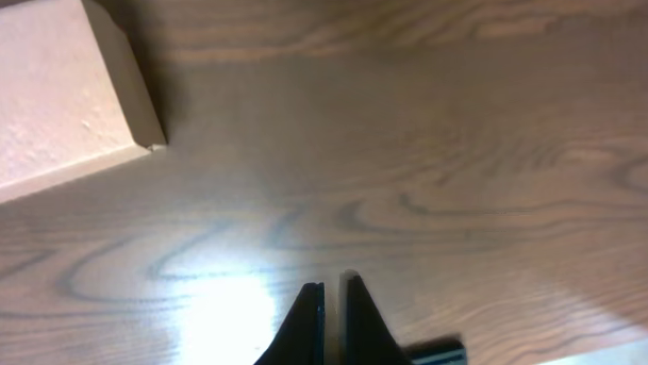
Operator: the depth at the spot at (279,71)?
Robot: 0.404 meters.
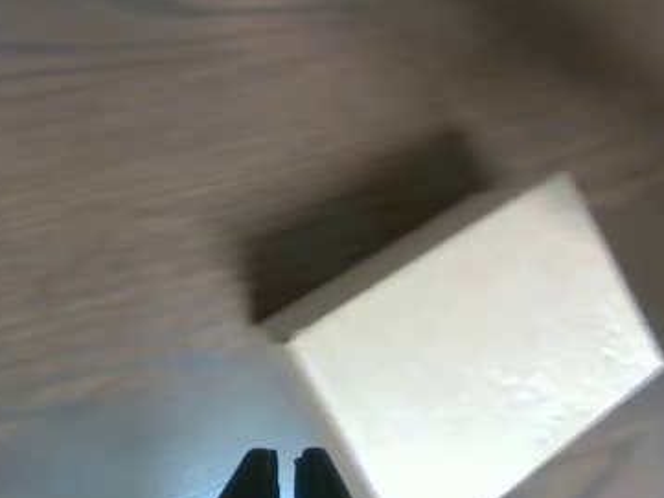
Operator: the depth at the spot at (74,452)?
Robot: 0.354 meters.
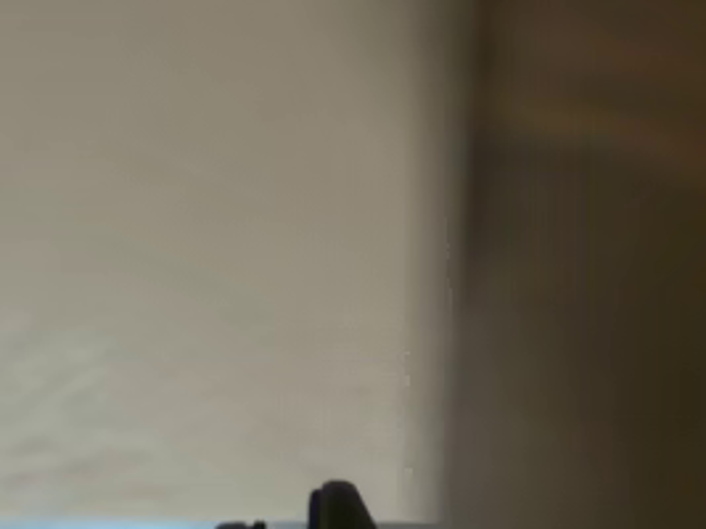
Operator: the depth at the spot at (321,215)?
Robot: 0.202 meters.
